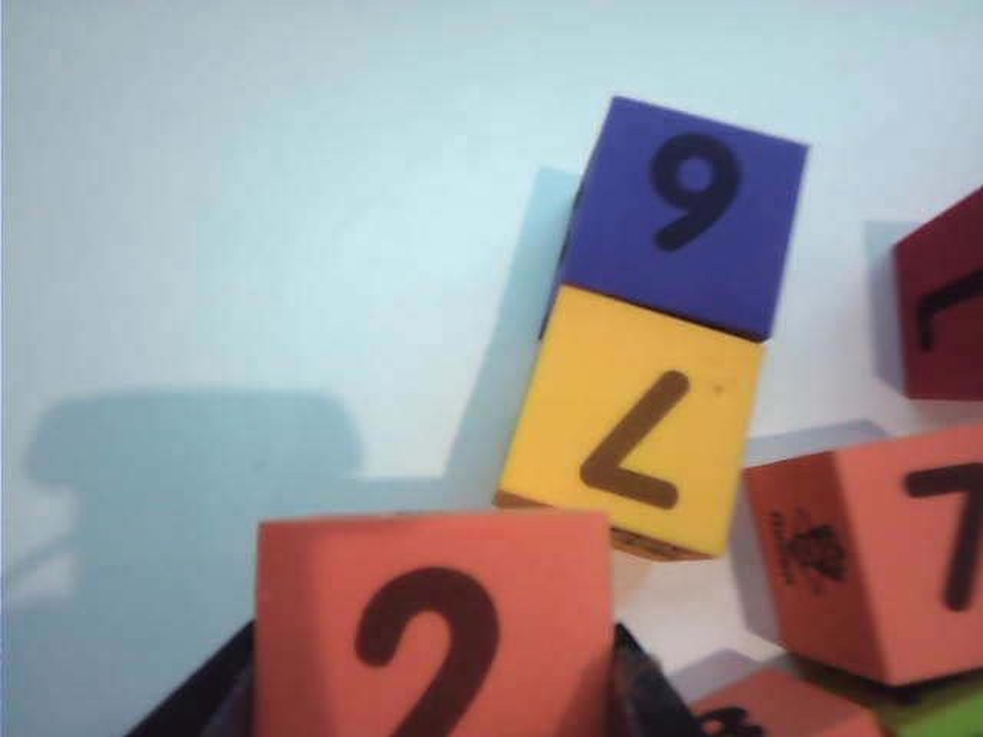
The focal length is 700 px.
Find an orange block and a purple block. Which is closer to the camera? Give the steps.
Orange block: pixel (463, 625), depth: about 9.2 cm
Purple block: pixel (681, 221), depth: about 16.4 cm
Depths: 9.2 < 16.4
Closer: orange block
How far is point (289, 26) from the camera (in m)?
0.226
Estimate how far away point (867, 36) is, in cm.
23.8
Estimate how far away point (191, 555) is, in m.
0.189
